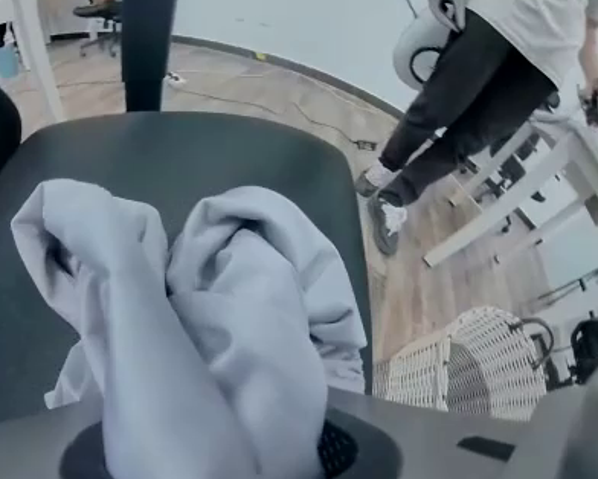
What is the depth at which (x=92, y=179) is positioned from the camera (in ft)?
0.489

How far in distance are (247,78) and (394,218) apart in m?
1.371

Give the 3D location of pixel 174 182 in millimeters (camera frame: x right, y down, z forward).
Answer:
(-101, -51, 171)

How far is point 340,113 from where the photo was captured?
1.593 m

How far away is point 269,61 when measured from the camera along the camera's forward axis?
180.3 cm

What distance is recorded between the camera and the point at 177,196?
166mm

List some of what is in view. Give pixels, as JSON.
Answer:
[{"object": "basket", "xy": [469, 360]}, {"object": "garment", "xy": [226, 330]}]

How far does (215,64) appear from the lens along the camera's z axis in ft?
4.826

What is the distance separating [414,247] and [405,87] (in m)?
1.555

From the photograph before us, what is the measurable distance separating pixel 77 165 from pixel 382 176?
42.86 inches

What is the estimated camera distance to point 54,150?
151 millimetres

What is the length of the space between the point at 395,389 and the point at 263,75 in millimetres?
2008

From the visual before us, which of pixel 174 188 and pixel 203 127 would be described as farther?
pixel 203 127

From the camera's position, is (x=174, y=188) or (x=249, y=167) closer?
(x=174, y=188)

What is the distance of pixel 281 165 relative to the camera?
0.216 metres

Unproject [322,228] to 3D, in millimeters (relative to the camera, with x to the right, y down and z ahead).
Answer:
(21, -10, 206)

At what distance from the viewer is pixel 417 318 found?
33.03 inches

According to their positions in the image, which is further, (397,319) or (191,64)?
(191,64)
